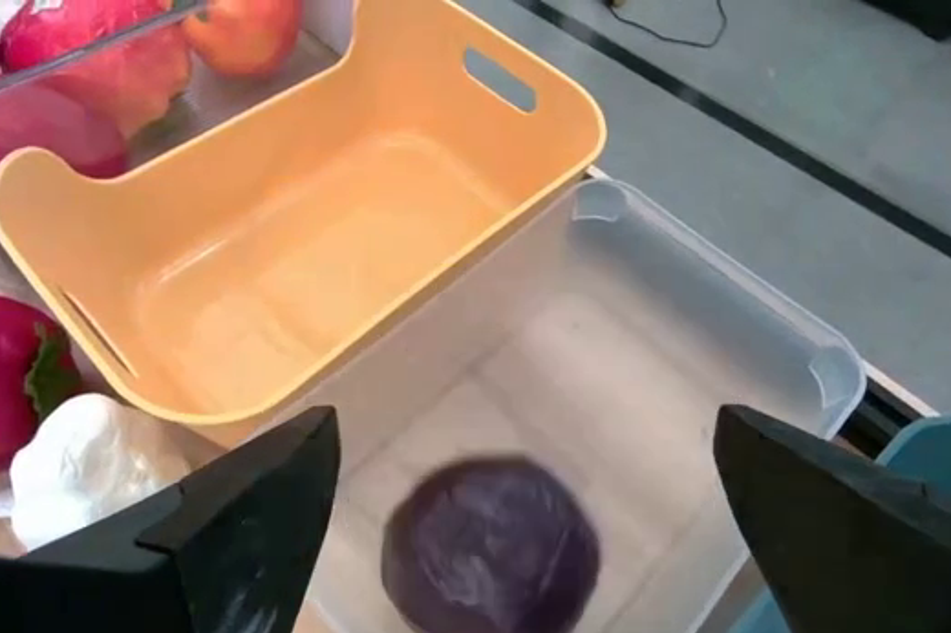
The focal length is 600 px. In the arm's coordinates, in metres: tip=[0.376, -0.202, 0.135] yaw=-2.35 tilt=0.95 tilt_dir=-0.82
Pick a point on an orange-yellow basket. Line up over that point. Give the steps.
Orange-yellow basket: pixel (300, 238)
Going straight down, the gripper lands at: (488, 578)
Offset right in the picture ≈ -0.091 m
Offset up in the picture ≈ 0.158 m
Picture right, in the arm's axes = (cos(yaw), sin(yaw)) = (cos(-2.35), sin(-2.35)) = (-0.703, -0.711)
Picture up, in the arm's axes = (-sin(yaw), cos(yaw)) = (0.711, -0.703)
Move = offset right × picture right + offset up × picture up = -0.091 × (-0.703, -0.711) + 0.158 × (0.711, -0.703) = (0.176, -0.046) m
Goal = tip + move = (0.376, -0.202) + (0.176, -0.046) = (0.552, -0.248) m
Distance to move = √(0.176² + (-0.046)²) = 0.182 m
Lined up already (within 0.02 m)? 0.182 ≥ 0.02, so no
